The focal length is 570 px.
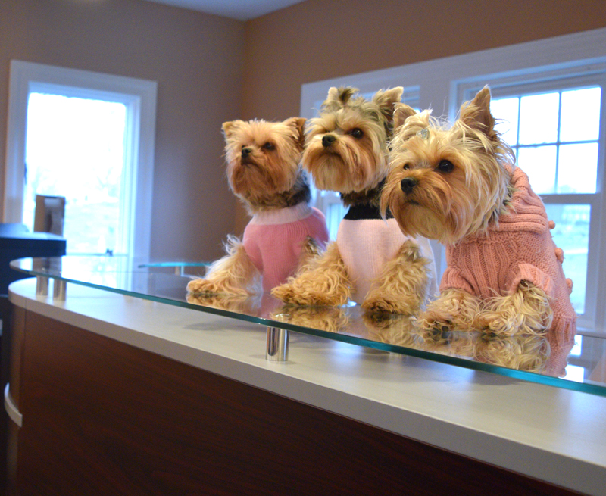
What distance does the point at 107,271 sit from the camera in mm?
1440

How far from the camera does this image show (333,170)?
1121mm

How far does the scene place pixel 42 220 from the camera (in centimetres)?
368

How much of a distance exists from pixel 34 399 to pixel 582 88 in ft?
9.96

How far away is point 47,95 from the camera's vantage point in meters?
4.27

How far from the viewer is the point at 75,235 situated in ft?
14.7

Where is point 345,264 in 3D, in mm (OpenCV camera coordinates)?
(87, 34, 1158)

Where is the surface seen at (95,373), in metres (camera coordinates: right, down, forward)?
(-0.45, 0.27, 1.23)

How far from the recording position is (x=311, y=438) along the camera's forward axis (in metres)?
0.78

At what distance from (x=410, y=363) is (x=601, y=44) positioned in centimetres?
270

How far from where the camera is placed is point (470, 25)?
3395 millimetres

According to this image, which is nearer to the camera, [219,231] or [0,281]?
[0,281]

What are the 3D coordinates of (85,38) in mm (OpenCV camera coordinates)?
(-1628, -1568, 4266)

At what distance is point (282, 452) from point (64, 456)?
2.54 feet

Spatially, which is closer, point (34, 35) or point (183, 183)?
point (34, 35)

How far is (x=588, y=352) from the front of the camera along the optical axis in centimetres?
71

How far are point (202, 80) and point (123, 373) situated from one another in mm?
4090

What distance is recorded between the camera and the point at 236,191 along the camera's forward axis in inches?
53.9

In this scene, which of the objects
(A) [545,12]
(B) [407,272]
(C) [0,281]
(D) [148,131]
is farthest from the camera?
(D) [148,131]

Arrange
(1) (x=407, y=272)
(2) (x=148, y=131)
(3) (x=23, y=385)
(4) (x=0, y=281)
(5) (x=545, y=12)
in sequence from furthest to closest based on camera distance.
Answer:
(2) (x=148, y=131), (5) (x=545, y=12), (4) (x=0, y=281), (3) (x=23, y=385), (1) (x=407, y=272)

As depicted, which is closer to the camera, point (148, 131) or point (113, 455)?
point (113, 455)

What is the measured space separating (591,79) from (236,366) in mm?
2941

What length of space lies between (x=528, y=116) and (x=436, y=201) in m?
2.88
